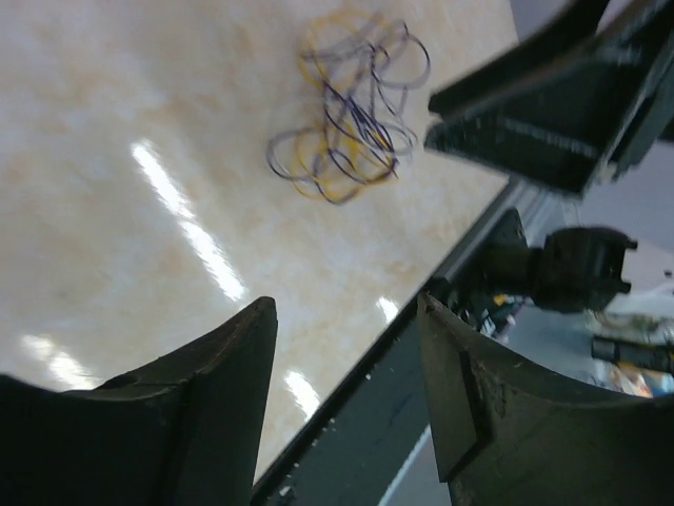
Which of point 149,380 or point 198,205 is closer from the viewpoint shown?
point 149,380

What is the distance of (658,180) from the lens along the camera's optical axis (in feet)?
2.064

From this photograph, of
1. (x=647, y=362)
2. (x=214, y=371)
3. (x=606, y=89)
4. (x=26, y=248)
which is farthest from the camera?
(x=647, y=362)

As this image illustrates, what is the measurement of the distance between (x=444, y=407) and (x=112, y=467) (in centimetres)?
7.8

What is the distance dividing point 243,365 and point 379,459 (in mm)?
347

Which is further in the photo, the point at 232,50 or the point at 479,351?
the point at 232,50

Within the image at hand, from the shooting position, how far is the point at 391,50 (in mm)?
390

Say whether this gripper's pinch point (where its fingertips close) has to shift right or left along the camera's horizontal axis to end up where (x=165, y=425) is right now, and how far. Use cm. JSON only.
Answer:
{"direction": "left", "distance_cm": 2.7}

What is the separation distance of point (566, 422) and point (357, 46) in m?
0.373

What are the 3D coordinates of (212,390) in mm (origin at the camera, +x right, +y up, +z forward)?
(-26, -27, 81)

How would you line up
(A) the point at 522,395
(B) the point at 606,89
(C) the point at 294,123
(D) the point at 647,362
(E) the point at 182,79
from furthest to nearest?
(D) the point at 647,362
(C) the point at 294,123
(E) the point at 182,79
(B) the point at 606,89
(A) the point at 522,395

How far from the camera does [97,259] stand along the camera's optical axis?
0.232m

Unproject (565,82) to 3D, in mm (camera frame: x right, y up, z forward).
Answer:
(97, 75, 178)

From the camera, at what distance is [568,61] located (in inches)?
6.78

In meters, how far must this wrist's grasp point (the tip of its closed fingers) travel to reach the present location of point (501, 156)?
0.115

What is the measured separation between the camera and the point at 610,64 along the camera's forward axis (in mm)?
167

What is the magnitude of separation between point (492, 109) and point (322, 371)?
249 mm

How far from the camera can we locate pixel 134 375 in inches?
3.08

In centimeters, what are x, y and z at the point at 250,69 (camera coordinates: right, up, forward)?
(-6.6, 13.1, 29.1)

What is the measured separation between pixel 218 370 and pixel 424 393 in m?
0.397

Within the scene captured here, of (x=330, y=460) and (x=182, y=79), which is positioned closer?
(x=182, y=79)

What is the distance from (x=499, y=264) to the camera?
487 millimetres

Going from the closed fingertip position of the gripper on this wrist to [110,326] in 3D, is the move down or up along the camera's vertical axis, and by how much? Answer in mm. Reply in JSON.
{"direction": "down", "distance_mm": 23}

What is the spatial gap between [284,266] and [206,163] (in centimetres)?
9.5

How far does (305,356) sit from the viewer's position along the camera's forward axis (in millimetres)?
339

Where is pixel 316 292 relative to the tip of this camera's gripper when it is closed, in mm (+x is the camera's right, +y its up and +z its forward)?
(-23, -13, 194)

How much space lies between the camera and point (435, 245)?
0.456m
